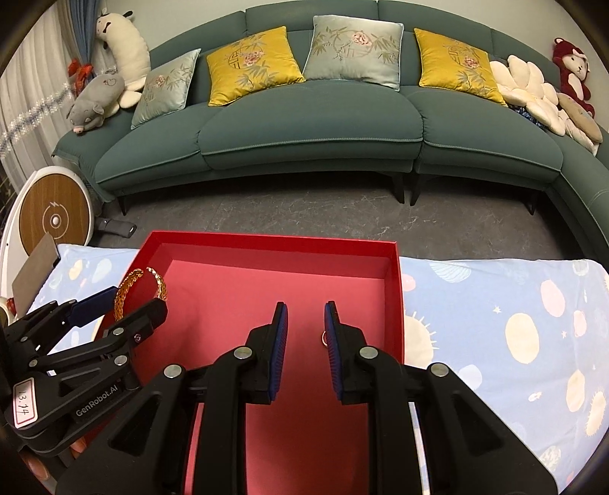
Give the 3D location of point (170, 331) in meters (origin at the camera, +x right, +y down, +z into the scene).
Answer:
(-0.128, 0.081, 0.187)

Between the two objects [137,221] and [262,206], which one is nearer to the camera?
[262,206]

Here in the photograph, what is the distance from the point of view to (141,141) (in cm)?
72.6

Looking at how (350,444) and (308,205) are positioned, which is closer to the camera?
(350,444)

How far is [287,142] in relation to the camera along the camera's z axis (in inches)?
24.36

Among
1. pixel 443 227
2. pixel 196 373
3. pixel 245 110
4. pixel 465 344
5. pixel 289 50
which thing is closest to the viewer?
pixel 196 373

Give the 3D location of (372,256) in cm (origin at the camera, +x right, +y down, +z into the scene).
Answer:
(5.4, 0.8, 18.1)

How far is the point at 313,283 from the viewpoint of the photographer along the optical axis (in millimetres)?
207

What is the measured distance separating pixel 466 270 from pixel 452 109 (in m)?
0.664

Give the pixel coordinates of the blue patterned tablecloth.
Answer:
(513, 304)

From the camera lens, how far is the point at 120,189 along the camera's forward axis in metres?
0.840

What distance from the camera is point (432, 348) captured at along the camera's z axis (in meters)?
0.153

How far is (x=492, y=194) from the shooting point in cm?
82.0

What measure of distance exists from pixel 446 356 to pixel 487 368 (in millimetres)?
44

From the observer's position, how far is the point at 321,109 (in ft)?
1.971

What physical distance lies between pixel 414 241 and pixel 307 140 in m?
0.464

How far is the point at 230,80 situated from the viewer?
78.1 centimetres

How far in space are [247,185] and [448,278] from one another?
3.219 ft
